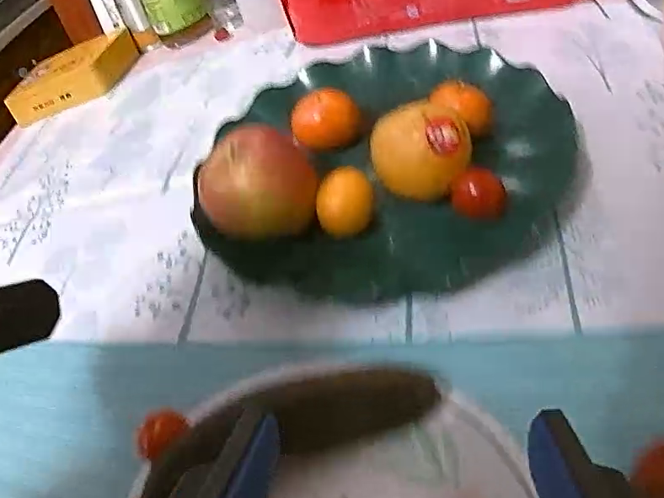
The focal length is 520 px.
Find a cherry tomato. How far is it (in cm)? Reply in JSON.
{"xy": [478, 193], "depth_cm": 26.4}
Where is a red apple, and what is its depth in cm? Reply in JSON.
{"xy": [258, 185], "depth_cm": 25.7}
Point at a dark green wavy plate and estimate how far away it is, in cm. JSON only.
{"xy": [417, 246], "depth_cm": 27.4}
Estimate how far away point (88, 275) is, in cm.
32.2
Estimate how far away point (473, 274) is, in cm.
26.5
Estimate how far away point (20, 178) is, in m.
0.448
